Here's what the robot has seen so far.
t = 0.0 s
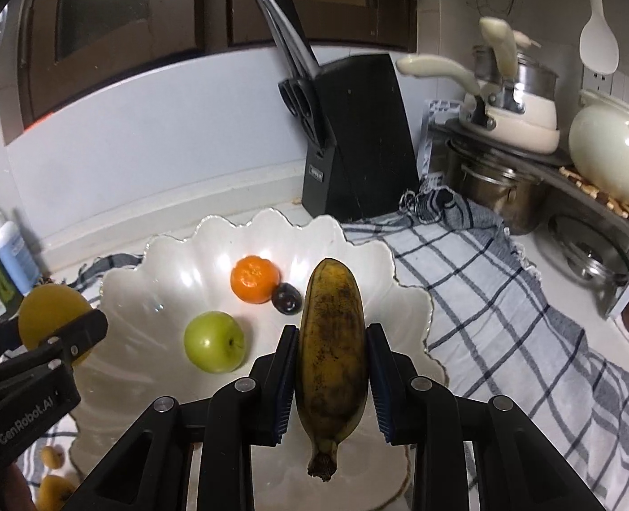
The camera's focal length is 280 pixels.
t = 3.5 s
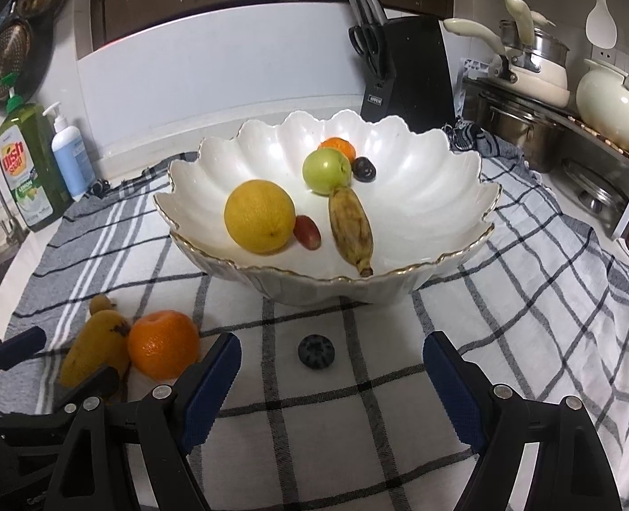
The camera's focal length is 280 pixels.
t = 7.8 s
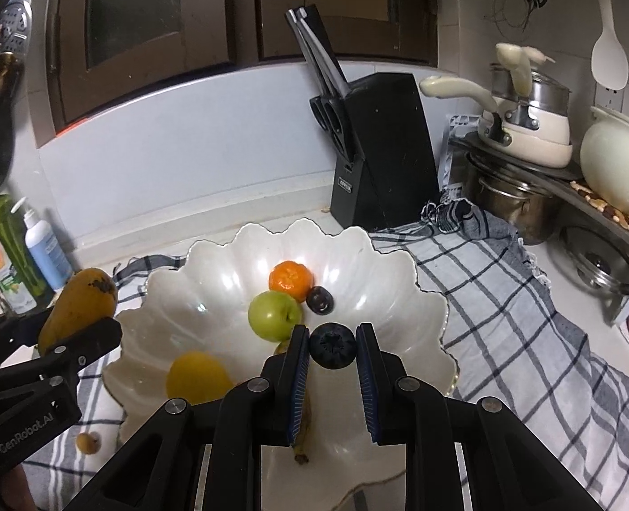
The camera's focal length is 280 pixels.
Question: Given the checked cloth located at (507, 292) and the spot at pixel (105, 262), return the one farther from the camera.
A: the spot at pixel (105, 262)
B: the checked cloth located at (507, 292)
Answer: A

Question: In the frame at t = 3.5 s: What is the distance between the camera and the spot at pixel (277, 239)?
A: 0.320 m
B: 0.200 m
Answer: B

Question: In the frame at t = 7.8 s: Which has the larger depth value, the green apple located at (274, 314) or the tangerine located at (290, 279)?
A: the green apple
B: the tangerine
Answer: B

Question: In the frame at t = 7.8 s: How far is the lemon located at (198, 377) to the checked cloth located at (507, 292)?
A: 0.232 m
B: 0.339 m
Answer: B

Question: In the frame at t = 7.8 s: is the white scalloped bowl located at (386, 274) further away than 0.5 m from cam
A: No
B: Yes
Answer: A

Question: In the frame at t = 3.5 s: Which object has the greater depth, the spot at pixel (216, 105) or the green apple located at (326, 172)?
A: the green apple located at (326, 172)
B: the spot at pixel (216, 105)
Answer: B

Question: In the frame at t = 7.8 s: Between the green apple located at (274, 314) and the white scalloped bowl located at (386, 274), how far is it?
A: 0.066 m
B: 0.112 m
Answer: B

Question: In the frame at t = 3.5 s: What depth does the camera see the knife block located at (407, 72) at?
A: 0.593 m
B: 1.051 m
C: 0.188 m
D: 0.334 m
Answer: D

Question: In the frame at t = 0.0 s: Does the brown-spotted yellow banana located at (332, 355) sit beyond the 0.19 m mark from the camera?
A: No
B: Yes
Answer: A

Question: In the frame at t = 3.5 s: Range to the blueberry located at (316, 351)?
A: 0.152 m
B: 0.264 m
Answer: A

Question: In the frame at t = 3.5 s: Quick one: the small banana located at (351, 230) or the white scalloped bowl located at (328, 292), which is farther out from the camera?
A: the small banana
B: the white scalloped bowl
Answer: A

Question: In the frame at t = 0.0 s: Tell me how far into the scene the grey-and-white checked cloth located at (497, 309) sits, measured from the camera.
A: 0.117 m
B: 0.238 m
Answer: B

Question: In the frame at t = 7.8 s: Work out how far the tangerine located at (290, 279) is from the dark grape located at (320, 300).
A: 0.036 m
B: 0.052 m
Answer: A

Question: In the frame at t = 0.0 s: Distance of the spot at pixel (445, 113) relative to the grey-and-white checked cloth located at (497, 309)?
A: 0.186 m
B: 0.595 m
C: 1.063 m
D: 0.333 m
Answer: D

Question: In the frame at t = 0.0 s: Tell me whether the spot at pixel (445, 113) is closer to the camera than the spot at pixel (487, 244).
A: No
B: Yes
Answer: A

